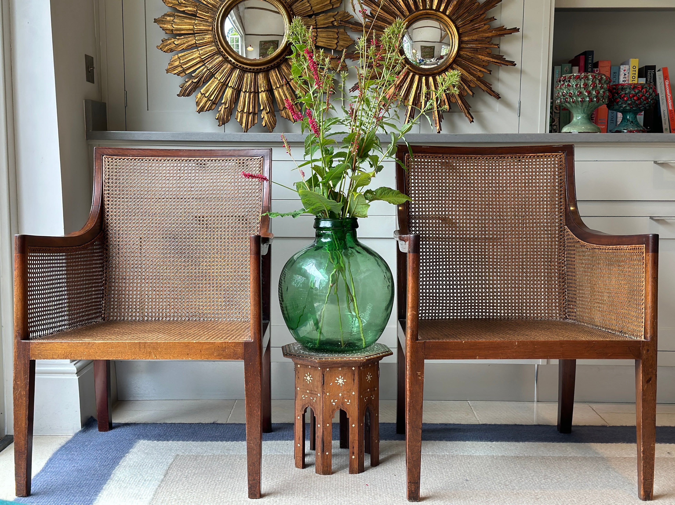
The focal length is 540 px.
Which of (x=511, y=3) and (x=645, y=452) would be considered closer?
(x=645, y=452)

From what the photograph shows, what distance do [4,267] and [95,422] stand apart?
1.90ft

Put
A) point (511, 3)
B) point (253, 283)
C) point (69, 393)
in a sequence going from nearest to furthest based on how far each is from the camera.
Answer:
1. point (253, 283)
2. point (69, 393)
3. point (511, 3)

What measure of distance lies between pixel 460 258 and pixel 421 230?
15 centimetres

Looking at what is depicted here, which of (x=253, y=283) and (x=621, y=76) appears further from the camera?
(x=621, y=76)

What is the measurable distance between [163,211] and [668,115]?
6.47 feet

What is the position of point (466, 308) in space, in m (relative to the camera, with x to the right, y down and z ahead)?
(0.39, 0.17, 1.64)

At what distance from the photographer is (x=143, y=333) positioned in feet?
4.42

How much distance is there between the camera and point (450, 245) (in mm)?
1654

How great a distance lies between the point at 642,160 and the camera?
1.87m

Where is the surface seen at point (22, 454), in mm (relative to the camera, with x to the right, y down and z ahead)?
(-756, 486, 1288)

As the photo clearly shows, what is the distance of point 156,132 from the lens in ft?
6.05

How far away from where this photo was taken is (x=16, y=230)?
1.67 meters

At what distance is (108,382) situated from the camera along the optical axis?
1.70 metres

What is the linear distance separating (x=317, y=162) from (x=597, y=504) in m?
1.31

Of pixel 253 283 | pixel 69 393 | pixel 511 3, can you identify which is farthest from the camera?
pixel 511 3

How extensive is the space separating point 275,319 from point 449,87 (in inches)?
43.2

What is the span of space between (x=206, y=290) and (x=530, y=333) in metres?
0.93

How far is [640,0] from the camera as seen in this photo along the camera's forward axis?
6.98 ft

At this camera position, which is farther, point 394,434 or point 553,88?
point 553,88

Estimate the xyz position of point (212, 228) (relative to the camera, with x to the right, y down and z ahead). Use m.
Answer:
(-0.38, -0.07, 1.65)

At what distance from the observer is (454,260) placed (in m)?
1.65

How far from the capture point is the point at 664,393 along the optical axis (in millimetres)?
2010
